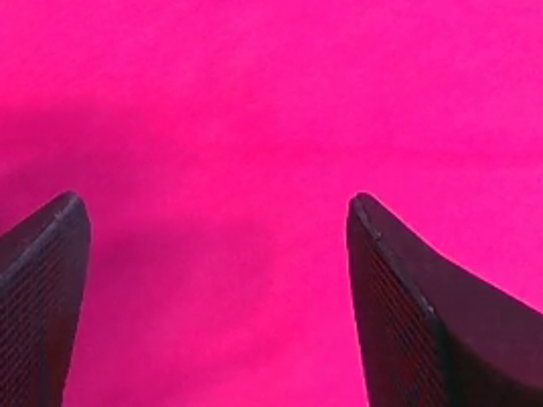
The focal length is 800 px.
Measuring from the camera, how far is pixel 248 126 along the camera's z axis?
208mm

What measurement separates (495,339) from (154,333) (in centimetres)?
12.9

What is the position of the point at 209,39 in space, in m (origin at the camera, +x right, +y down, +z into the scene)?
(-0.016, -0.043, 0.202)

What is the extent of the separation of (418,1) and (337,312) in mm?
93

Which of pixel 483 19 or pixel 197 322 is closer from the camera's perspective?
pixel 197 322

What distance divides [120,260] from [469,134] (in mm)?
112

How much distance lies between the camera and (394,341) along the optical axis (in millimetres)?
104

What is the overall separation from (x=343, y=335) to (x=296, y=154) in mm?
52

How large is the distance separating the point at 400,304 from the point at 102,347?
0.372 feet

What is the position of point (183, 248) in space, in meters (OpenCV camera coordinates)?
(-0.022, 0.011, 0.202)

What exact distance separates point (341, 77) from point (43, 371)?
0.425ft

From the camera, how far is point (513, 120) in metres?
0.248

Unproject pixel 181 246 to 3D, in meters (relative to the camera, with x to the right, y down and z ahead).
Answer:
(-0.023, 0.010, 0.202)

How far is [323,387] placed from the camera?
0.729 ft

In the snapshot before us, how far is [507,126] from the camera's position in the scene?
0.811 ft

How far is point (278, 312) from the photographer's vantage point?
215 mm

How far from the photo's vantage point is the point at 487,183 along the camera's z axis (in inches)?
9.63

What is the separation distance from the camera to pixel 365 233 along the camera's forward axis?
12.7 centimetres

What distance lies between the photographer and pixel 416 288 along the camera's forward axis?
0.325 feet
